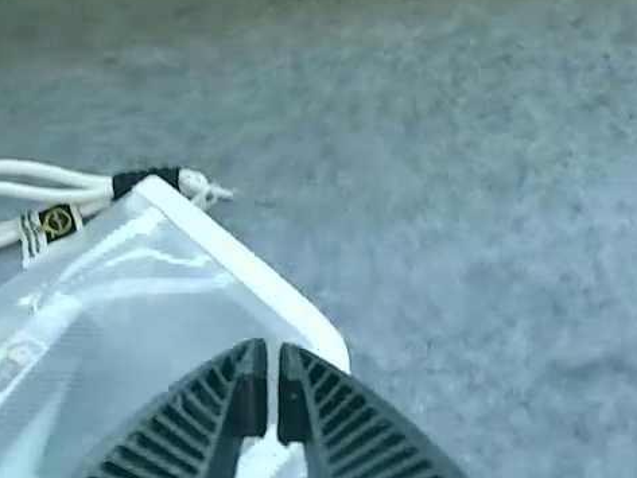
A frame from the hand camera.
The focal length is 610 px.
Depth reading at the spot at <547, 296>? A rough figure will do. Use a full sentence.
The spot at <547, 296> has a depth from the camera of 21 cm.
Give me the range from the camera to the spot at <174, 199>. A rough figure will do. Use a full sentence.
In camera coordinates, the spot at <174, 199> has a depth of 23 cm.
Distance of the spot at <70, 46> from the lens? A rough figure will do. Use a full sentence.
The spot at <70, 46> is at a depth of 38 cm.
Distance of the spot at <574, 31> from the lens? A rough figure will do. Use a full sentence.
The range from the camera to the spot at <574, 31> is 30 cm.
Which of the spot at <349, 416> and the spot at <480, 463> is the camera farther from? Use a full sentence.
Ranking the spot at <349, 416> and the spot at <480, 463> by depth, the farther comes out as the spot at <480, 463>.
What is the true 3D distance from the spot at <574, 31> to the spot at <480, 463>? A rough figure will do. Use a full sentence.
The 3D distance between the spot at <574, 31> and the spot at <480, 463> comes to 22 cm.
